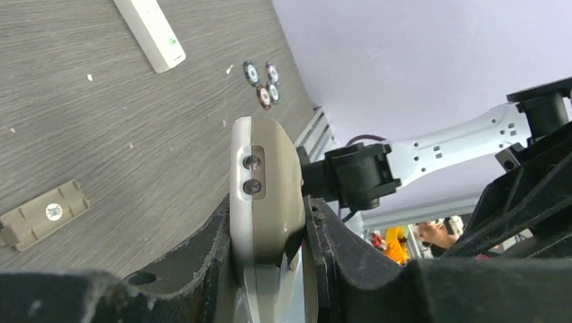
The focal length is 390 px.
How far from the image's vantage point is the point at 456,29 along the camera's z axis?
710 mm

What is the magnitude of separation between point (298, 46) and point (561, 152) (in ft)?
2.128

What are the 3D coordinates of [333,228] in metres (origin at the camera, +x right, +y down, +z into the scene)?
(0.014, 0.019, 0.111)

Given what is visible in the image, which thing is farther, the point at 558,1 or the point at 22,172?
the point at 558,1

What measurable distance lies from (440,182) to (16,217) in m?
0.779

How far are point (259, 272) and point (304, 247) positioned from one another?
0.79 inches

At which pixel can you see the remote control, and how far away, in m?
[264,163], 0.112 m

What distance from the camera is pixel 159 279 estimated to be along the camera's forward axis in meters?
0.077

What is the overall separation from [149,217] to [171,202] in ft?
0.106

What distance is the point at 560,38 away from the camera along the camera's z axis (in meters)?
0.673

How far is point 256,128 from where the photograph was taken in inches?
4.67

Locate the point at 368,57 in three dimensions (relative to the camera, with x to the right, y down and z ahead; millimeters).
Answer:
(164, -208, 770)

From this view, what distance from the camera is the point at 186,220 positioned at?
365mm

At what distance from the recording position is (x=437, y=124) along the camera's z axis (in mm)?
788

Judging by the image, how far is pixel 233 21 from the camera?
0.567 meters

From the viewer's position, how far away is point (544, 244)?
0.181 meters

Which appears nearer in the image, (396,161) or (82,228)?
(82,228)

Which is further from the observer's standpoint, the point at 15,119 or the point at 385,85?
the point at 385,85
